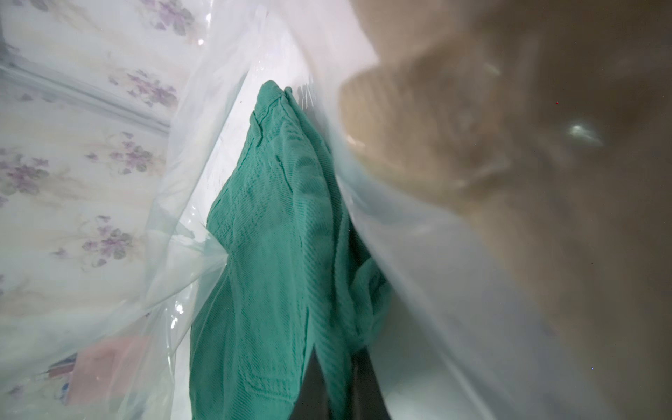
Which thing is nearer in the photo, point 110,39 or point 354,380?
point 354,380

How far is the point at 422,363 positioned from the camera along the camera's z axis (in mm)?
113

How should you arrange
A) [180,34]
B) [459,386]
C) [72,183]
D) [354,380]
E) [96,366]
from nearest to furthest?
[354,380] → [459,386] → [96,366] → [180,34] → [72,183]

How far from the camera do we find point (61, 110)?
0.546m

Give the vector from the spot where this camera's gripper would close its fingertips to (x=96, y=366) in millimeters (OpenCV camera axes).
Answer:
(-396, 189, 289)

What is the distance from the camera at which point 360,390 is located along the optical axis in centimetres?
6.6

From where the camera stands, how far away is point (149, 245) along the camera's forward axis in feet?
1.947

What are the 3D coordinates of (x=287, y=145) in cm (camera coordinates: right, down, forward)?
(-3.4, -3.9, 15.6)

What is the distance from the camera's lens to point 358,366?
2.94 inches

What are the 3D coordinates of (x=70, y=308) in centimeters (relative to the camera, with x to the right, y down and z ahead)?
(-55.9, 19.3, 49.0)

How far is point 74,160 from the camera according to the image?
54.4 cm

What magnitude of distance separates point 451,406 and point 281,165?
16.3 centimetres

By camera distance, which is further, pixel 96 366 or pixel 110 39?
pixel 110 39

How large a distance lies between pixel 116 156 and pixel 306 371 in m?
0.782

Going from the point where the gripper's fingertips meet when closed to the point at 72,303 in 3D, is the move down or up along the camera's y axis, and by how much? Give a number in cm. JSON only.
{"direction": "down", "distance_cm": 13.5}

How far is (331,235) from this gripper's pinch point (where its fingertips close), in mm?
43

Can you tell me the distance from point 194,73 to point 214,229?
41.8 cm

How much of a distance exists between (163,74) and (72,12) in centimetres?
14.6

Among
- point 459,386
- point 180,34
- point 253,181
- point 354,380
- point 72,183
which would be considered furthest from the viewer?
point 72,183

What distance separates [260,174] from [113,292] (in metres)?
0.594

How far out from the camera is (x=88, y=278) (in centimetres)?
51.8

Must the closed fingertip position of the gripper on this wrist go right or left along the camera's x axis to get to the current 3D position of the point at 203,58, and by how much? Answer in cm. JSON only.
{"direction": "left", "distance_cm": 28.9}

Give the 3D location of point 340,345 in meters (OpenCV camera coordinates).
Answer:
(0.001, 0.042, 0.078)

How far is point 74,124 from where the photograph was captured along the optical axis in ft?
1.826

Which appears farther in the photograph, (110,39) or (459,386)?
(110,39)

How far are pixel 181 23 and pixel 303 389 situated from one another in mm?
619

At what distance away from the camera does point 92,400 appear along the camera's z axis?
382 millimetres
